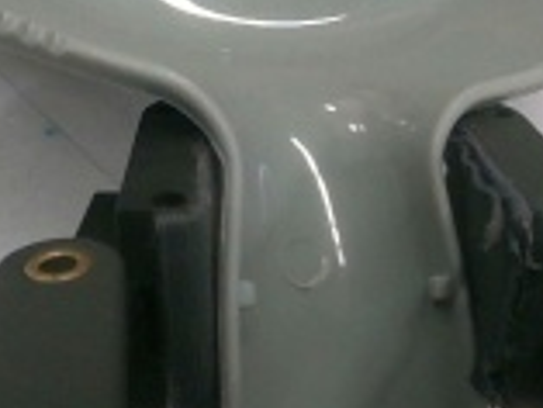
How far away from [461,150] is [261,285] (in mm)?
29

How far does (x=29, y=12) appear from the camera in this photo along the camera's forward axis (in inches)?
3.52

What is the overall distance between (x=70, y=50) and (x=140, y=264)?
0.087 ft

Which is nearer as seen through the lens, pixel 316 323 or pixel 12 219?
pixel 316 323

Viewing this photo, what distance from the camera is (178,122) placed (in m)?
0.094

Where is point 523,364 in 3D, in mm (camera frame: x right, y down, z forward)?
(27, 17, 80)

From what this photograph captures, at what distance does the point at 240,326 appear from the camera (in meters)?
0.084

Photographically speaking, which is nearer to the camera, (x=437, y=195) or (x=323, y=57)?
(x=437, y=195)

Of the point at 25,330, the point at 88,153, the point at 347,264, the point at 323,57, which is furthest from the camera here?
the point at 88,153

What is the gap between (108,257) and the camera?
74 millimetres

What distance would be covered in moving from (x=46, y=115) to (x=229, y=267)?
67 mm

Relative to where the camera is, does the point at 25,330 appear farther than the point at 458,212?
No

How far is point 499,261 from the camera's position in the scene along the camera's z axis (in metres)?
0.079

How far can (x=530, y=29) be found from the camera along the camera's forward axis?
109 mm

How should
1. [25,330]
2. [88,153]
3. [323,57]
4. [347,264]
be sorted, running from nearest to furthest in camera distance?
[25,330]
[347,264]
[323,57]
[88,153]

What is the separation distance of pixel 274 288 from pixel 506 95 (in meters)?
0.039

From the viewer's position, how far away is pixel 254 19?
11.5 cm

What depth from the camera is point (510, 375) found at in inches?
3.16

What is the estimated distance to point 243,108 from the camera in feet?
0.316

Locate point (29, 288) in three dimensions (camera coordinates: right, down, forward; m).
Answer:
(-0.023, 0.008, 0.070)

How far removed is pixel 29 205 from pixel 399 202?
6.9cm

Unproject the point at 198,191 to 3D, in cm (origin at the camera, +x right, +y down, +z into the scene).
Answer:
(-0.8, -0.1, 7.9)
